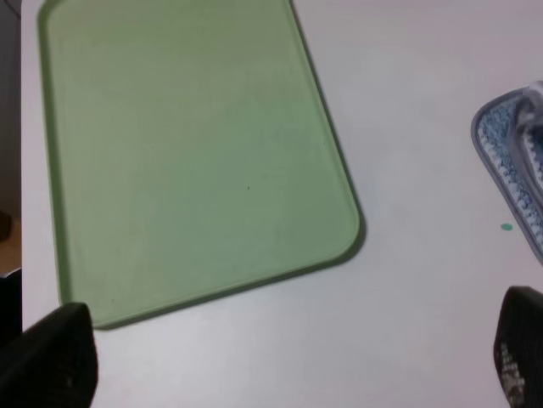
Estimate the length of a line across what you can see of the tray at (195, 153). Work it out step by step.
Actual size ≈ 27.9 cm
Edge pixels: (48, 167), (336, 142)
Apparent size = √((336 − 48)² + (167 − 142)²) = 289 px
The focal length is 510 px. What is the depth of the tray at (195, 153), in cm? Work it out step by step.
Distance = focal length × actual size / apparent size = 510 × 27.9 / 289 = 49.2 cm
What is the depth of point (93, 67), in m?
0.546
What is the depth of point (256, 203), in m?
0.458
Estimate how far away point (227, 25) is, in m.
0.534
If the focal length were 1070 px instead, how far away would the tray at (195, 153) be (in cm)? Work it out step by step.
Distance = focal length × actual size / apparent size = 1070 × 27.9 / 289 = 103.3 cm
